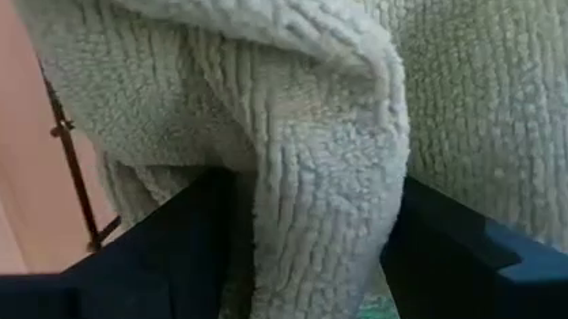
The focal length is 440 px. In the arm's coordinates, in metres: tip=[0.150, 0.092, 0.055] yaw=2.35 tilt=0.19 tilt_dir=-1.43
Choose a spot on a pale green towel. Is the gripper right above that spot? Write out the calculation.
Pale green towel: at (326, 188)
Spot straight below the gripper: (301, 182)
Error right in the picture ~ 0.006 m
Error up in the picture ~ 0.013 m
Picture right, in the arm's axes = (cos(yaw), sin(yaw)) = (cos(2.35), sin(2.35)) = (-0.703, 0.711)
Picture up, in the arm's axes = (-sin(yaw), cos(yaw)) = (-0.711, -0.703)
Move = error right * picture right + error up * picture up = 0.006 * (-0.703, 0.711) + 0.013 * (-0.711, -0.703) = (-0.013, -0.005) m
New position = tip + move = (0.150, 0.092) + (-0.013, -0.005) = (0.137, 0.087) m
Distance to move = sqrt((-0.013)**2 + (-0.005)**2) = 0.014 m
Lined up (within 0.02 m)? 0.014 < 0.02, so yes
